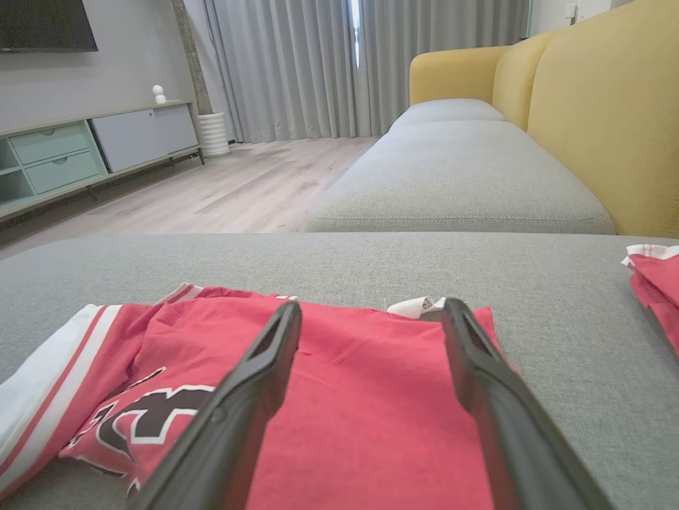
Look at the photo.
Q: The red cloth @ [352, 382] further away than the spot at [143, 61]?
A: No
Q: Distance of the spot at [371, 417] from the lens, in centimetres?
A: I'd estimate 17.2 cm.
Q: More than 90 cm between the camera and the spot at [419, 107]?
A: Yes
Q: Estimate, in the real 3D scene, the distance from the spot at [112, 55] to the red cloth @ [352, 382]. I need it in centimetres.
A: I get 330.5 cm.
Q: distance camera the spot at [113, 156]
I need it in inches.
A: I'd estimate 89.8 in.
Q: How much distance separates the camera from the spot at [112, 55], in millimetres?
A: That's 2656 mm.
